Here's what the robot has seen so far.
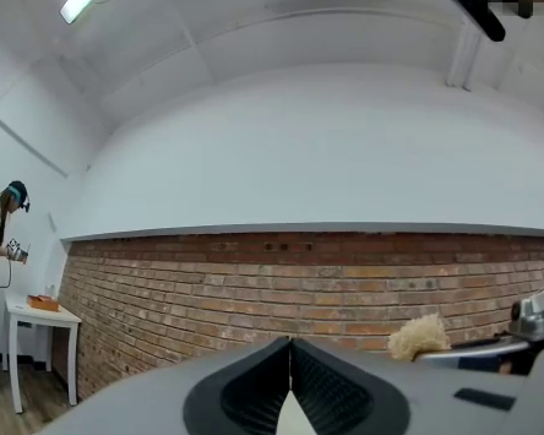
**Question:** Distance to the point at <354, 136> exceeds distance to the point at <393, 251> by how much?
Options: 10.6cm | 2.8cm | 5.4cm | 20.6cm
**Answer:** 20.6cm

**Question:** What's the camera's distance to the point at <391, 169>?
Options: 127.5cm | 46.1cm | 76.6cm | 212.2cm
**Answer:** 76.6cm

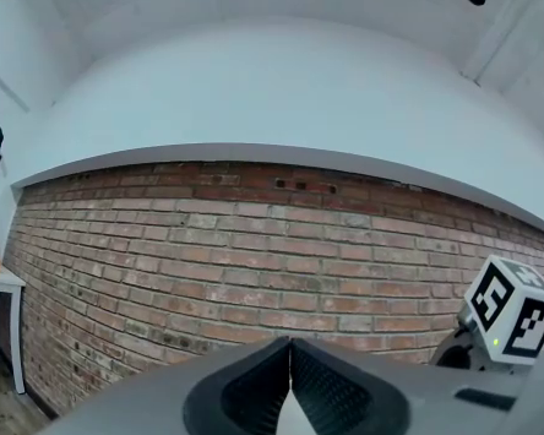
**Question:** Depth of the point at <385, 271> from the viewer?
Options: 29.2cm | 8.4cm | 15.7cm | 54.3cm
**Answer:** 54.3cm

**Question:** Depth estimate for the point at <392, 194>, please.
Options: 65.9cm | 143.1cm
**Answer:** 65.9cm

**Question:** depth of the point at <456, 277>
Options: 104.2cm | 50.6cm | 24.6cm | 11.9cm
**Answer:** 50.6cm

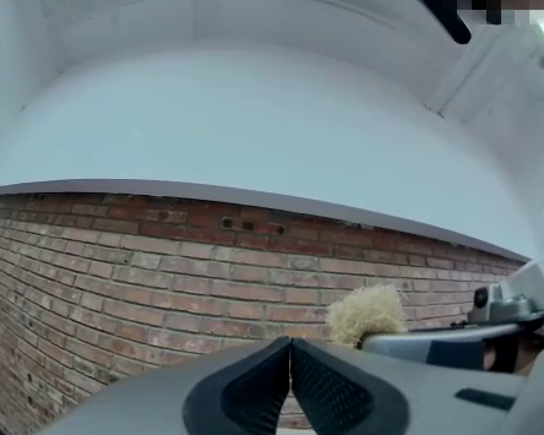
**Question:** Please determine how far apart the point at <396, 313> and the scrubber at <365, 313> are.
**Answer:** 2.6cm.

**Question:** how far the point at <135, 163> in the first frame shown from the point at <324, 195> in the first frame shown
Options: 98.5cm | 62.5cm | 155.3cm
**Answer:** 155.3cm

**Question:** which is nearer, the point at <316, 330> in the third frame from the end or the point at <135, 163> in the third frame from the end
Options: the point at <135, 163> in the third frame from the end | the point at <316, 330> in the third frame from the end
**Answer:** the point at <316, 330> in the third frame from the end

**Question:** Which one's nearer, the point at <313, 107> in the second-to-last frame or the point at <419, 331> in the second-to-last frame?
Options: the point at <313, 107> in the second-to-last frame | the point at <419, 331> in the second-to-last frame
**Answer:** the point at <419, 331> in the second-to-last frame

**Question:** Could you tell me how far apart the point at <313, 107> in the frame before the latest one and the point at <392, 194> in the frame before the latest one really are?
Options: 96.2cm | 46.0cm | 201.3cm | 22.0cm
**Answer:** 46.0cm

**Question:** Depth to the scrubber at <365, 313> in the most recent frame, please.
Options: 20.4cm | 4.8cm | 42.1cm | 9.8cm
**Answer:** 9.8cm

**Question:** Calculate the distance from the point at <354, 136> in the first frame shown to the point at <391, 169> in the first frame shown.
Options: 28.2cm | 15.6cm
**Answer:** 28.2cm

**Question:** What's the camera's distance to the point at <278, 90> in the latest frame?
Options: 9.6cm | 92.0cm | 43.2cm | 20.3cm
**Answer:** 92.0cm

